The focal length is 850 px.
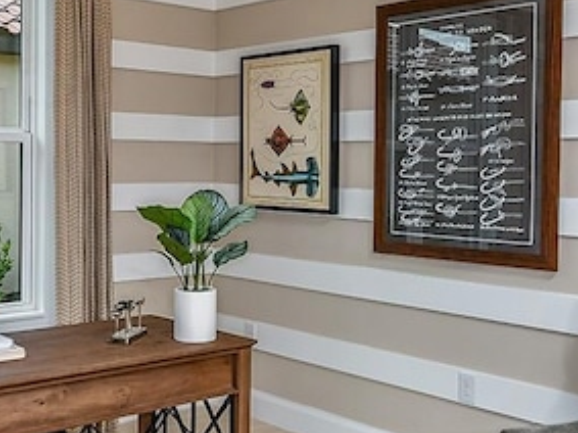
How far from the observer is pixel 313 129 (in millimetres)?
4338

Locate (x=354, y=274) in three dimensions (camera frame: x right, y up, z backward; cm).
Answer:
(30, -28, -421)

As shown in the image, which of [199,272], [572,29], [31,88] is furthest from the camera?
[31,88]

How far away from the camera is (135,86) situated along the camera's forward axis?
4.44m

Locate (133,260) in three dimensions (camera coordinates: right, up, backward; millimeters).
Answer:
(-829, -237, -4506)

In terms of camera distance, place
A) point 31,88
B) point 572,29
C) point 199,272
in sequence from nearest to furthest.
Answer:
1. point 199,272
2. point 572,29
3. point 31,88

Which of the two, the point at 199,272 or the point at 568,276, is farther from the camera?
the point at 568,276

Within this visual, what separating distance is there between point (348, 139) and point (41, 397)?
2.29m

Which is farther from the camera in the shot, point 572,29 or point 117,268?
point 117,268

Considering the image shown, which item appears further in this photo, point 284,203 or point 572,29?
point 284,203

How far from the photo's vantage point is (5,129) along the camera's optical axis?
398 centimetres

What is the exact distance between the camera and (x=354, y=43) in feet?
13.7

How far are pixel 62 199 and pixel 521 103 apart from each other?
208cm

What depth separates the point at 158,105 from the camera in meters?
4.56

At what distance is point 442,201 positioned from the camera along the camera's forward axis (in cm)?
383

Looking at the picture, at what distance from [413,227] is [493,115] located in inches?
24.2

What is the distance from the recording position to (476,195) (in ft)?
12.2

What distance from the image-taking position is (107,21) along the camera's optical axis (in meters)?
4.15

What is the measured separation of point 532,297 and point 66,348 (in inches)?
74.7

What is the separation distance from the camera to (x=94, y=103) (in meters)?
4.11

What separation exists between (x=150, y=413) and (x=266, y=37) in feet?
7.79

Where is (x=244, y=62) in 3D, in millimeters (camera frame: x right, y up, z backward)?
(-248, 848, -4677)

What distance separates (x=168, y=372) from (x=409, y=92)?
6.13 feet
